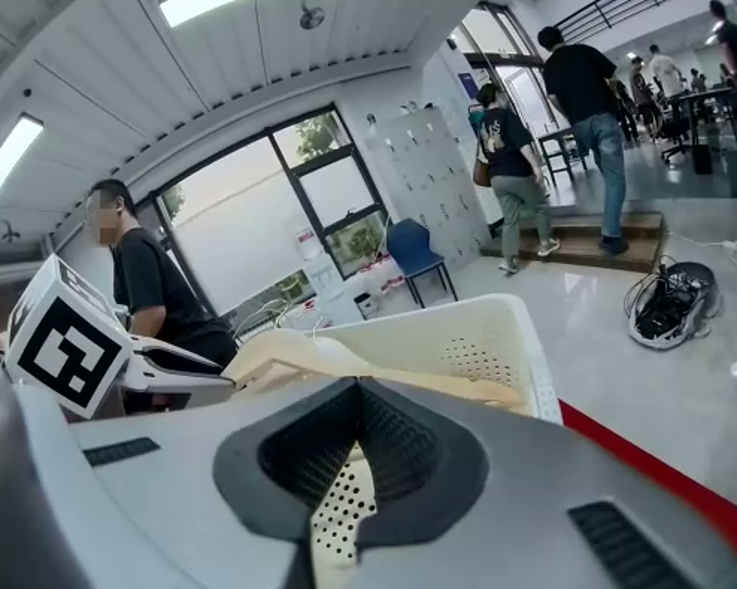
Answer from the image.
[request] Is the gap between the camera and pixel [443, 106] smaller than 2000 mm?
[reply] no
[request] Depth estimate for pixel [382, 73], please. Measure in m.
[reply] 2.193 m from the camera.
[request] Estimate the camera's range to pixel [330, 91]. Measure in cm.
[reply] I'd estimate 211.4 cm.
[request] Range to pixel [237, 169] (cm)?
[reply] Close to 227.7 cm.
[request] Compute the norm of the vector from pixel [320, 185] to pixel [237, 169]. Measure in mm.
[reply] That's roughly 1071 mm.
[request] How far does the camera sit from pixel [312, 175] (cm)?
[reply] Roughly 253.9 cm.
